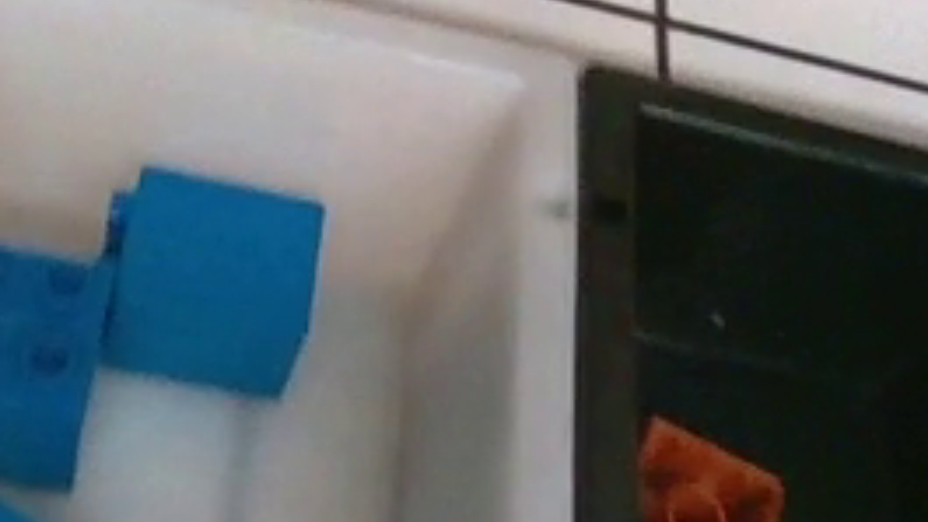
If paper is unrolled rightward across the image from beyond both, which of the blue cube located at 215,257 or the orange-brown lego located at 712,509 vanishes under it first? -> The blue cube
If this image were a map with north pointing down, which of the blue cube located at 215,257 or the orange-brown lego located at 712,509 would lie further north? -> The orange-brown lego
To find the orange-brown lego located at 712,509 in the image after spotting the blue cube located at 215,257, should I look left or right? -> Right
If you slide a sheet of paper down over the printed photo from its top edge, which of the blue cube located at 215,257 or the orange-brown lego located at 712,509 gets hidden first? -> The blue cube
